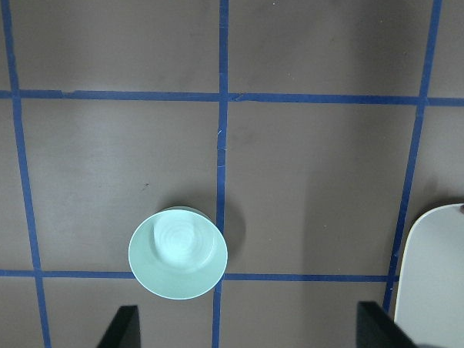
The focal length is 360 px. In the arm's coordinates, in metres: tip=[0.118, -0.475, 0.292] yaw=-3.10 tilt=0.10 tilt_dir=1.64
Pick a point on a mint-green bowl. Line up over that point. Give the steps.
Mint-green bowl: pixel (178, 254)
Spot straight below the gripper: (228, 179)
Error right in the picture ≈ -0.068 m
Error up in the picture ≈ -0.100 m
Picture right, in the arm's axes = (cos(yaw), sin(yaw)) = (cos(-3.10), sin(-3.10)) = (-0.999, -0.042)
Picture up, in the arm's axes = (-sin(yaw), cos(yaw)) = (0.042, -0.999)
Move = error right * picture right + error up * picture up = -0.068 * (-0.999, -0.042) + (-0.100) * (0.042, -0.999) = (0.064, 0.103) m
Target = tip + move = (0.118, -0.475) + (0.064, 0.103) = (0.182, -0.372) m
Distance to move = sqrt(0.064^2 + 0.103^2) = 0.121 m
Already lined up (within 0.02 m)? 0.121 >= 0.02, so no
